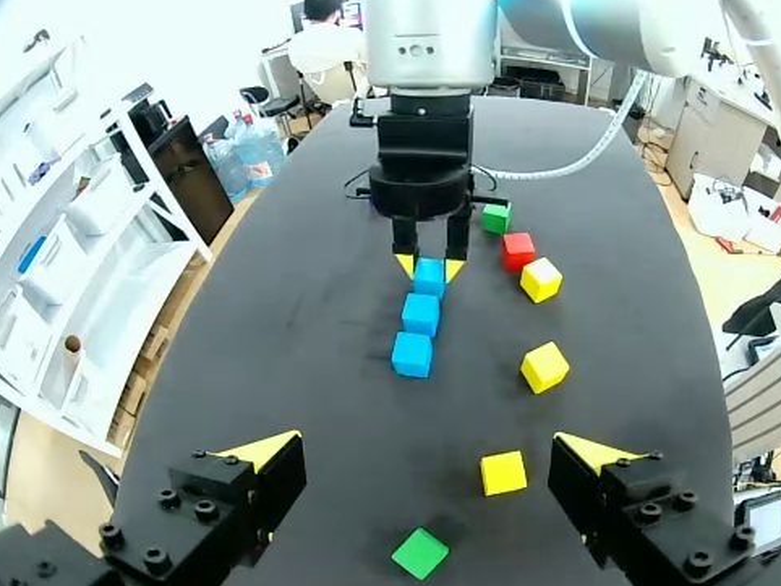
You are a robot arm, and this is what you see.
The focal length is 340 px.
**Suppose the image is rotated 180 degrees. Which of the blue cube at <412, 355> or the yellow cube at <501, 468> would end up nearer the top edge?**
the yellow cube

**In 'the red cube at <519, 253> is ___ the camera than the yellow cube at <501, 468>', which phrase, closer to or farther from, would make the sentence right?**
farther from

